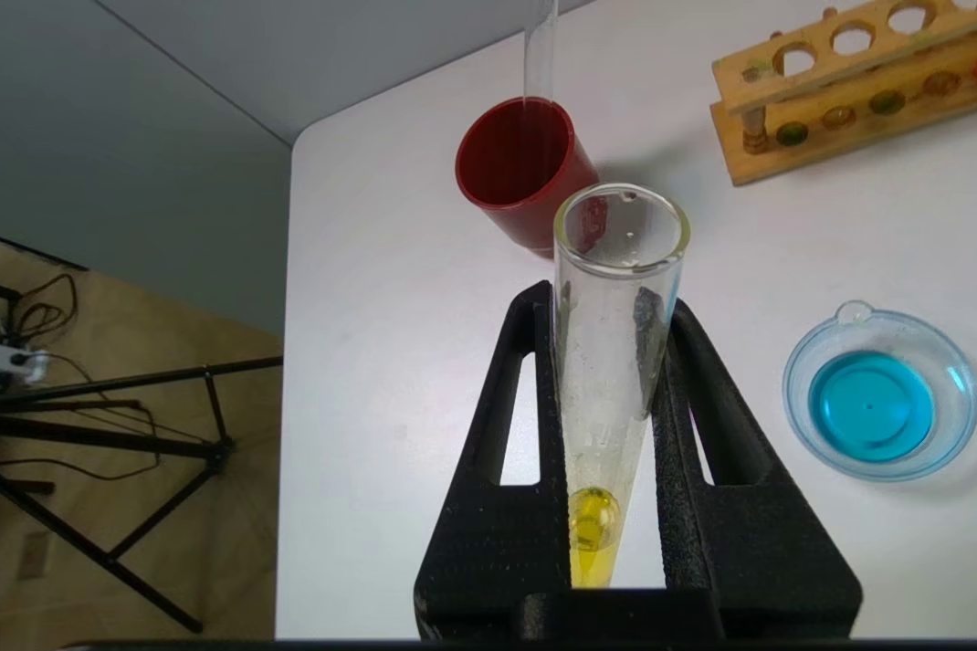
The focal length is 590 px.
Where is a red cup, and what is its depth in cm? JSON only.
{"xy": [522, 162], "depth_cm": 43.6}
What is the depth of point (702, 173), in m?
0.423
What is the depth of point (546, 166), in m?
0.444
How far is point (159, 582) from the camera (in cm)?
149.8
